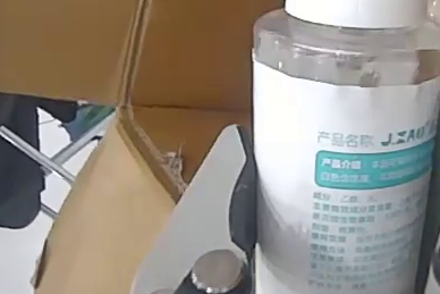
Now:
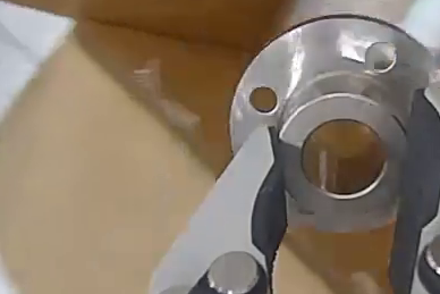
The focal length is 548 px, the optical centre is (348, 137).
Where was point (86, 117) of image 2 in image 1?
[117, 209]
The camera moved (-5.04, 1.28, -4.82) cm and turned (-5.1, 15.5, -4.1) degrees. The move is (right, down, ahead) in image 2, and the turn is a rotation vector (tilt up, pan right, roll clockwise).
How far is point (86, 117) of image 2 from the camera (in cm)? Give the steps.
In image 1: (117, 209)
Lens distortion: small
With the camera's turn undone = (117, 209) rotated by (5.1, -15.5, 4.1) degrees = (-87, 142)
Disparity in x = -87 - 86 = -173 px
Pixels from centre = -87 - 348 = -435 px
Depth = (focal length * move right - pixels from centre * move ahead) / disparity = (548 * (-5.04) - (-435) * (-4.82)) / (-173) = (-2761.92 - 2096.7) / (-173) = -4858.62 / (-173) = 28.1 cm
